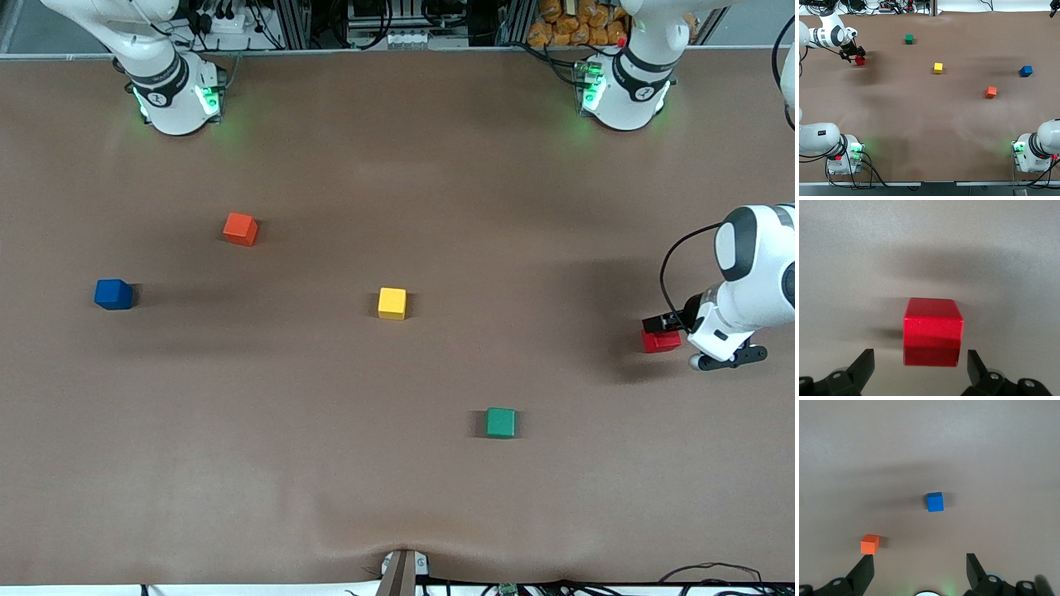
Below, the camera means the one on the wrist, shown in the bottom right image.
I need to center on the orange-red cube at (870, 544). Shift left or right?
Left
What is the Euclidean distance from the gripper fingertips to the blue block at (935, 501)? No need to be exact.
34 centimetres
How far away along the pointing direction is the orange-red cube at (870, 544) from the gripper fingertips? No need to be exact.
37 centimetres
